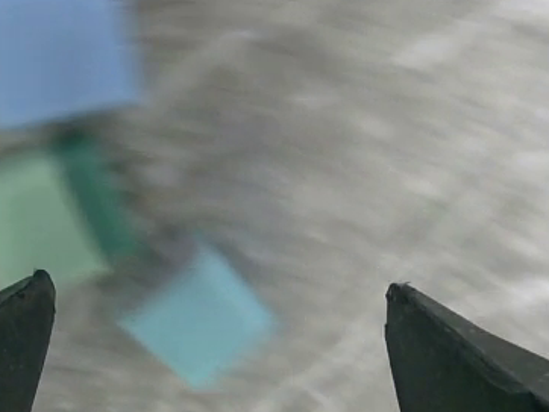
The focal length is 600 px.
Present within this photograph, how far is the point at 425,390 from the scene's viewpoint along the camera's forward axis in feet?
0.389

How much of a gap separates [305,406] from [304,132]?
0.135m

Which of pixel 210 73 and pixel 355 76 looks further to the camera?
pixel 355 76

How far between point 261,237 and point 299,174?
0.029 metres

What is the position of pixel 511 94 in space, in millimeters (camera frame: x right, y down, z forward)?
(99, -46, 255)

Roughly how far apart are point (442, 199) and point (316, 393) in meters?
0.107

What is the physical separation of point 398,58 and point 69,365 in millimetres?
172

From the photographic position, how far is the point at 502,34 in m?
0.241

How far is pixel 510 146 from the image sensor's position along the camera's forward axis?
0.869 ft

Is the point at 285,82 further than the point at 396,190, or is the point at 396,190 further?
the point at 396,190

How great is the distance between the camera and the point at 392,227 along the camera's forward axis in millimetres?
258

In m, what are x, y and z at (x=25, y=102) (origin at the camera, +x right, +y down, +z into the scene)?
(-0.068, -0.028, 0.158)

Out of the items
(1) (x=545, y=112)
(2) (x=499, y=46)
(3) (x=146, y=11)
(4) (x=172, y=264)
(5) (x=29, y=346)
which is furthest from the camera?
(1) (x=545, y=112)

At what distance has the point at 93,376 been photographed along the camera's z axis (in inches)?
9.07

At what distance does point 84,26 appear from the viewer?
0.515ft

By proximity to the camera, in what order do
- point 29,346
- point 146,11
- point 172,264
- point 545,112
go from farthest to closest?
point 545,112 > point 172,264 > point 146,11 > point 29,346

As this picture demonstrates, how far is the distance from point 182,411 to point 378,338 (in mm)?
96

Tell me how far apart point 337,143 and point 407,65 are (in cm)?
3.9

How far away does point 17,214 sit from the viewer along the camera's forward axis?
0.172 metres

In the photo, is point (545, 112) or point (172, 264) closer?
point (172, 264)

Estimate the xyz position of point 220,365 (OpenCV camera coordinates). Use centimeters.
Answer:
(-2.0, 5.9, 21.6)

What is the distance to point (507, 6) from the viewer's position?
0.778ft

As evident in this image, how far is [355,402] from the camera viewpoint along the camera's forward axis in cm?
29.1
